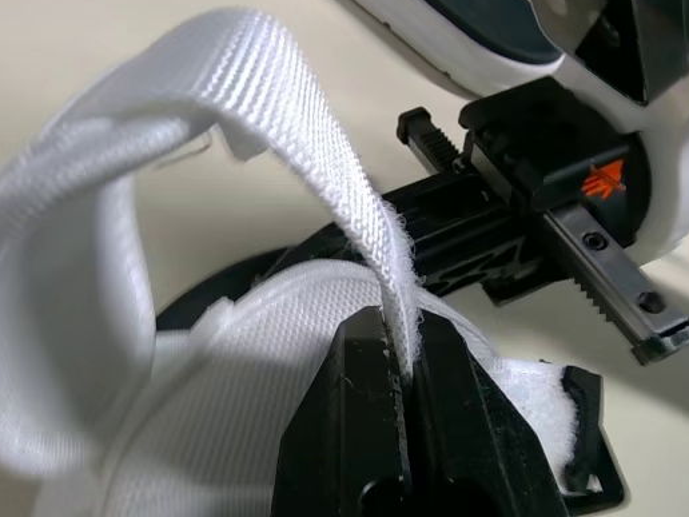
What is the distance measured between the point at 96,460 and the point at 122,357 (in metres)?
0.019

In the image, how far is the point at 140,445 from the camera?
0.293ft

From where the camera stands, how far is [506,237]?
0.485ft

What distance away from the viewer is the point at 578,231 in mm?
131

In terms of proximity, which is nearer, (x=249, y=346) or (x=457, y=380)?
(x=457, y=380)

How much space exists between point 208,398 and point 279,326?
0.067 feet

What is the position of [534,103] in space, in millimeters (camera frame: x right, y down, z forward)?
(53, -43, 147)

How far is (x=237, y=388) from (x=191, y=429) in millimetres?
11

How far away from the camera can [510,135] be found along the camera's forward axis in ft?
0.464

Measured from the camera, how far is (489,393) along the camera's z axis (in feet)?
0.228

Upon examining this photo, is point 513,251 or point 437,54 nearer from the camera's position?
point 513,251

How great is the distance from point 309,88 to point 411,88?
0.224 meters

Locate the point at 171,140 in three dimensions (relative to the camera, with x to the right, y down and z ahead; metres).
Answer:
(-0.022, -0.015, 0.067)

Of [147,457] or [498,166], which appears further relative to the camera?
[498,166]

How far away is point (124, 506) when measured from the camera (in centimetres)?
8.3

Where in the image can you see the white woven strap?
(302, 136)

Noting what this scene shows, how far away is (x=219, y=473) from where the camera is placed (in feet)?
0.280

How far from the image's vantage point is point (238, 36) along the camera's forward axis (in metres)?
0.070
